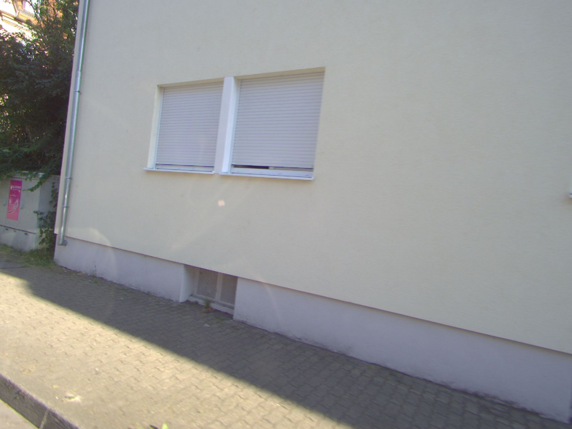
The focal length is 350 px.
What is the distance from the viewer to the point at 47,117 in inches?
346

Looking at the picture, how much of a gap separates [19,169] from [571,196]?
9.74 metres

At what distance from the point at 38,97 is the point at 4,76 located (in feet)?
2.90

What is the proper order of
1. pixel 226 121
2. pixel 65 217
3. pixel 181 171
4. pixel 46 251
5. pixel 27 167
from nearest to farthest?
pixel 226 121 → pixel 181 171 → pixel 65 217 → pixel 46 251 → pixel 27 167

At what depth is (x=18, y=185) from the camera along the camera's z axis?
25.7 ft

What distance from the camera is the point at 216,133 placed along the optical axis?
5058 millimetres

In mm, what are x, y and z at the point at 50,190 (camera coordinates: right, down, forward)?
(-4929, -483, 7557)

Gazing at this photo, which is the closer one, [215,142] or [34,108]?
[215,142]

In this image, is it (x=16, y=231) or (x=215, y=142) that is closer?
(x=215, y=142)

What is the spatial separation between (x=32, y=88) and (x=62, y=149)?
1285 millimetres

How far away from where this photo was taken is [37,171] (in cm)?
811

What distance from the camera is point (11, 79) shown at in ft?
24.4

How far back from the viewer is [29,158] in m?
9.49

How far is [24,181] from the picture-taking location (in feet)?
24.9

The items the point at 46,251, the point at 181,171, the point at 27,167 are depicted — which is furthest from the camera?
the point at 27,167

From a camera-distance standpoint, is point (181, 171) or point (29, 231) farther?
point (29, 231)

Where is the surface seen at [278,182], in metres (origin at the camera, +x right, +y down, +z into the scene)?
(-0.09, -0.38, 4.39)

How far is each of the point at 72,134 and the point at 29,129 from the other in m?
3.40

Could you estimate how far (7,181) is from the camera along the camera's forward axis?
318 inches

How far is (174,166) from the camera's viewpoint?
543cm

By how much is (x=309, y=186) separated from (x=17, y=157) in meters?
7.29

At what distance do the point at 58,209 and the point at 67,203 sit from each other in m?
1.37

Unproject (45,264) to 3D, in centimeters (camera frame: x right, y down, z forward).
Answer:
(-444, 88, 661)
